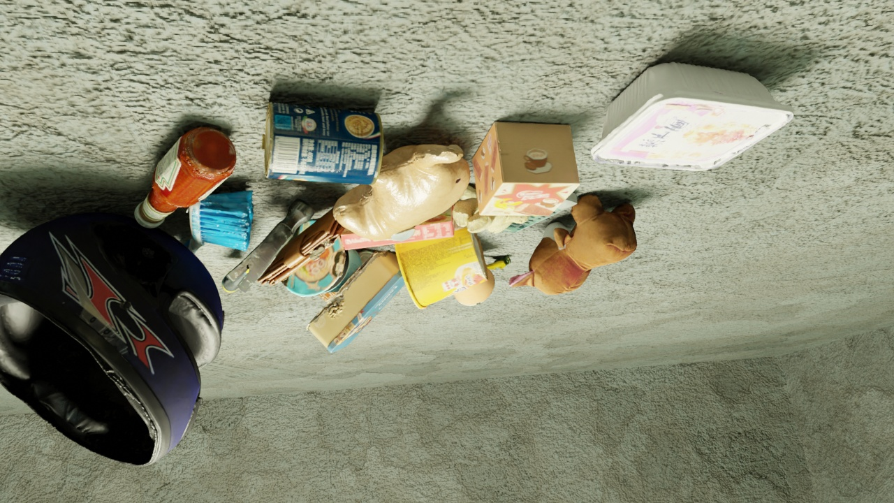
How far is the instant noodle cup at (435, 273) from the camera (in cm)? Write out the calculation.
Endpoints: (403, 278), (483, 256)
True size ≈ 12.4 cm
Size in pixels = sqrt((483 - 403)^2 + (278 - 256)^2) = 83 px
Focal length ≈ 640 px
Depth = focal length * true size / size in pixels = 640 * 12.4 / 83 = 95.6 cm
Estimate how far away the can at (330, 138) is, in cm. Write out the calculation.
Endpoints: (263, 139), (384, 151)
True size ≈ 12.3 cm
Size in pixels = sqrt((384 - 263)^2 + (151 - 139)^2) = 122 px
Depth = focal length * true size / size in pixels = 640 * 12.3 / 122 = 64.5 cm
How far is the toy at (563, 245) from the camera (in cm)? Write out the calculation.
Endpoints: (537, 288), (629, 203)
True size ≈ 19.5 cm
Size in pixels = sqrt((629 - 537)^2 + (288 - 203)^2) = 125 px
Depth = focal length * true size / size in pixels = 640 * 19.5 / 125 = 99.8 cm
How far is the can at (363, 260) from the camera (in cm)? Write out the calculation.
Endpoints: (367, 249), (323, 300)
True size ≈ 11.8 cm
Size in pixels = sqrt((367 - 323)^2 + (300 - 249)^2) = 67 px
Depth = focal length * true size / size in pixels = 640 * 11.8 / 67 = 112.7 cm
